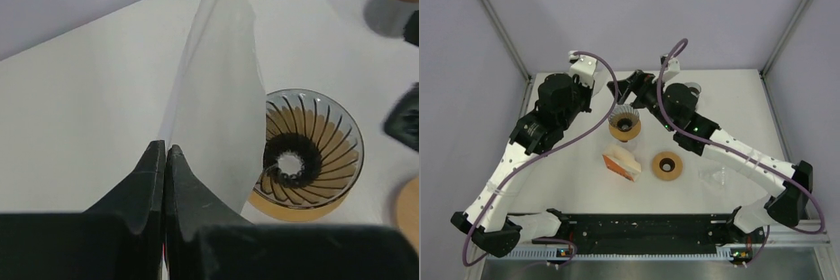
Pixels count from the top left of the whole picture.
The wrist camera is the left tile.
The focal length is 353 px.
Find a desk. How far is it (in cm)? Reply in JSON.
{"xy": [77, 135], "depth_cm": 60.1}
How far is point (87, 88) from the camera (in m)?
0.63
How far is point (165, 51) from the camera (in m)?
0.62
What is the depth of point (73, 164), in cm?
58.2
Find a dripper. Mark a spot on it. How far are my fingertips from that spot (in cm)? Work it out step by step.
Where the fingertips would meet: at (164, 153), depth ≈ 14.9 cm
Dripper: at (324, 162), depth ≈ 34.8 cm
Forward = object depth - fingertip depth = 34.8 - 14.9 = 19.9 cm
Right of the fingertips ≈ 16.1 cm
Down from the fingertips ≈ 3.4 cm
Total distance = √(forward² + right² + down²) = √(19.9² + 16.1² + 3.4²) = 25.8 cm
